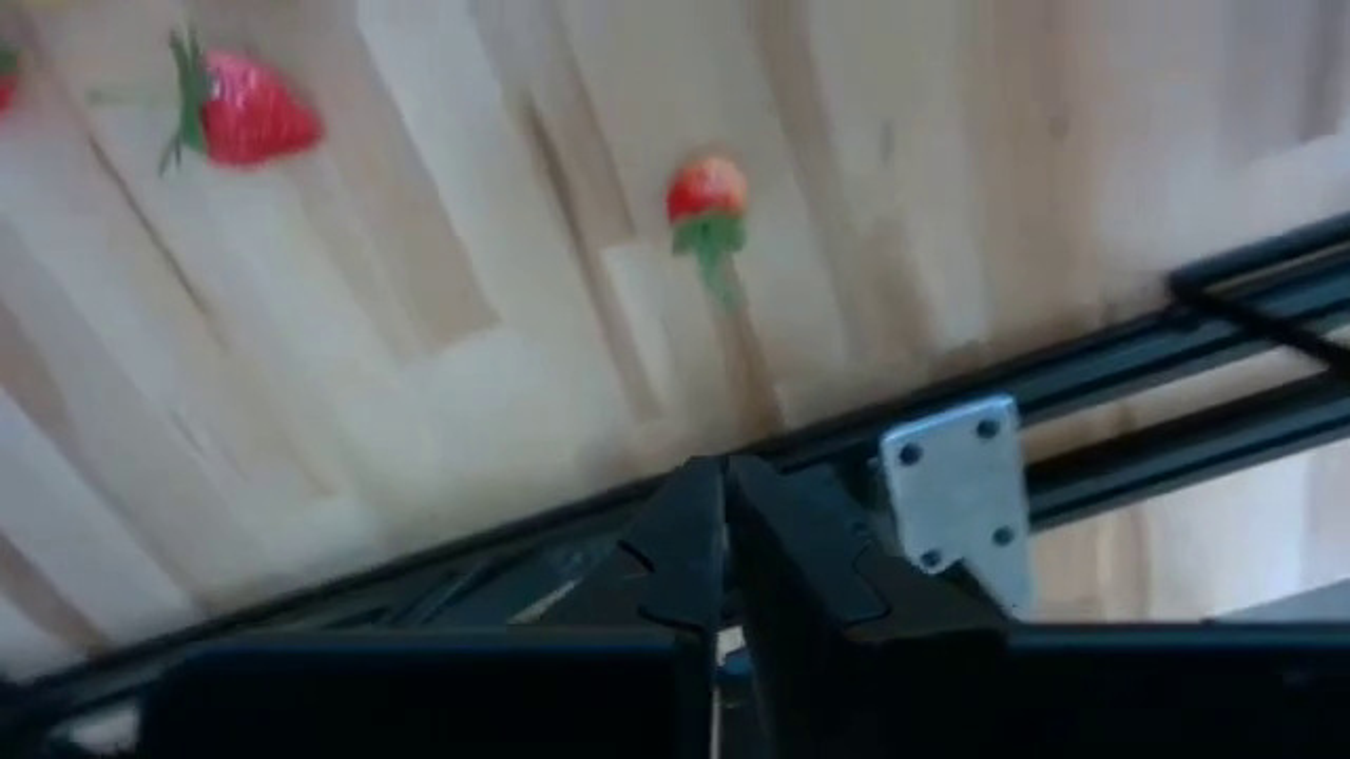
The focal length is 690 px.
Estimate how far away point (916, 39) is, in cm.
22.1
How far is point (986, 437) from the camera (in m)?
0.257
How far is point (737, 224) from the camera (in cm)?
23.9
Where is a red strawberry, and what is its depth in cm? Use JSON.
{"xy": [245, 125], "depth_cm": 19.2}
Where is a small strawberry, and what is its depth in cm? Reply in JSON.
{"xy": [709, 188], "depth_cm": 23.1}
